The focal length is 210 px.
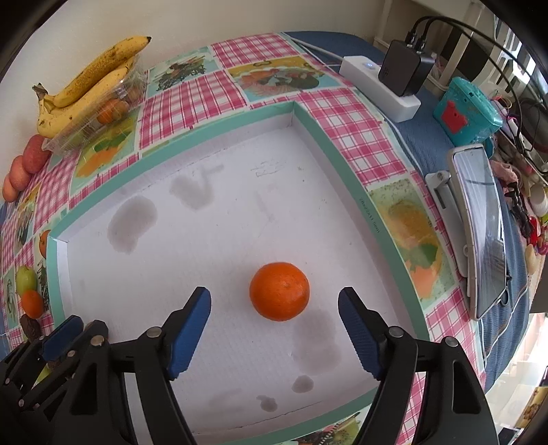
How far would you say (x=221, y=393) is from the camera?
0.398 ft

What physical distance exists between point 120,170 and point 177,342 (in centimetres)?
19.8

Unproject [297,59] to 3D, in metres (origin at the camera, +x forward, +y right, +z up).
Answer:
(0.232, 0.037, 0.265)

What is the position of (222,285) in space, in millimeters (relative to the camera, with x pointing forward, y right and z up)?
(144, -36, -36)

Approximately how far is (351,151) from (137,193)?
20.7cm

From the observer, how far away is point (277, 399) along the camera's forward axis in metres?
0.120

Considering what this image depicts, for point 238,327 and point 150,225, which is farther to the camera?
point 150,225

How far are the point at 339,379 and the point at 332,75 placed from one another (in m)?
0.329

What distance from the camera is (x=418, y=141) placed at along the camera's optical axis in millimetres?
183

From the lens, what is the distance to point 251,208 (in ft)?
0.524

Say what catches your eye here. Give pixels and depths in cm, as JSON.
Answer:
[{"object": "orange", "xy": [279, 291], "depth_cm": 11.4}, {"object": "white tray", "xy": [346, 178], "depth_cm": 14.4}]

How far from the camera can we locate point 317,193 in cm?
16.2

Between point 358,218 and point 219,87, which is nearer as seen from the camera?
point 358,218

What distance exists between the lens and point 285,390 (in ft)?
0.403

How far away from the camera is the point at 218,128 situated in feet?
0.504

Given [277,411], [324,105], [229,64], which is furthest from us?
[229,64]

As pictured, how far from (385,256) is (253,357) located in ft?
0.384

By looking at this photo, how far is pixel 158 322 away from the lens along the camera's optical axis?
136mm
